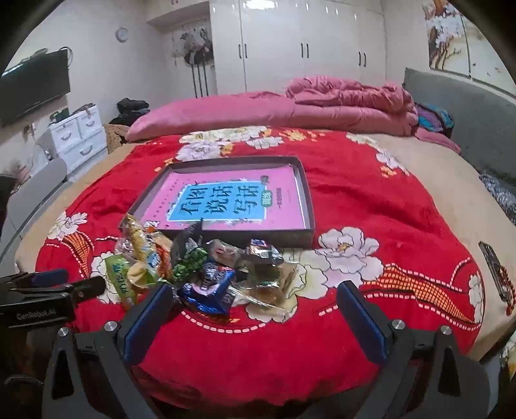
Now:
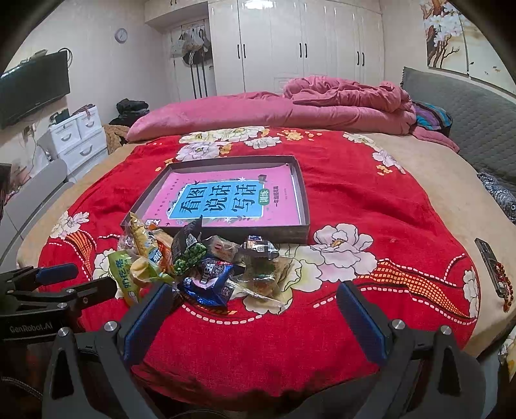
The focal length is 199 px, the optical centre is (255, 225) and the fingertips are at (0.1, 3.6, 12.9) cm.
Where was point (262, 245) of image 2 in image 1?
[266, 250]
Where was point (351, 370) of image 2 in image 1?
[355, 378]
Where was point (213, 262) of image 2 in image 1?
[214, 268]
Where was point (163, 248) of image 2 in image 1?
[162, 252]
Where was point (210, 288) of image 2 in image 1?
[211, 295]
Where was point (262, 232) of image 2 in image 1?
[265, 236]
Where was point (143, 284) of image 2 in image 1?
[141, 290]
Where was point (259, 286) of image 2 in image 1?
[262, 293]
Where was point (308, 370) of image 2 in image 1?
[312, 379]
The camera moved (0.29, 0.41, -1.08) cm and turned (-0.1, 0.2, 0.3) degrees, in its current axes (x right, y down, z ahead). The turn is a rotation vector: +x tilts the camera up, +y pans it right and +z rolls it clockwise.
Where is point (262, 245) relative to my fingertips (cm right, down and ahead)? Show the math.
In image 1: (266, 250)
Lens distortion: small
Without the rotation = (266, 250) rotated by (0.1, -0.2, -0.3) degrees = (265, 250)
Shift in y = 250 - 245 = 5 px, too small to triangulate
Depth ≈ 20.8 cm
Right of the camera = (x - centre x) * depth / focal length = (262 - 255) * 20.8 / 199 = 0.7 cm
Down from the camera = (y - centre y) * depth / focal length = (245 - 225) * 20.8 / 199 = 2.1 cm
From the fingertips = (right, down, depth) - fingertips = (0.7, 2.1, 20.8) - (0.1, 3.6, 12.9) = (0.6, -1.5, 7.9) cm
Between the fingers? no
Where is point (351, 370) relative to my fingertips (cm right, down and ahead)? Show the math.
In image 1: (355, 378)
Lens distortion: too large to triangulate
Depth ≈ 14.3 cm
Right of the camera ≈ 9.6 cm
Down from the camera ≈ 14.7 cm
From the fingertips = (right, down, depth) - fingertips = (9.6, 14.7, 14.3) - (0.1, 3.6, 12.9) = (9.5, 11.1, 1.4) cm
Between the fingers? no
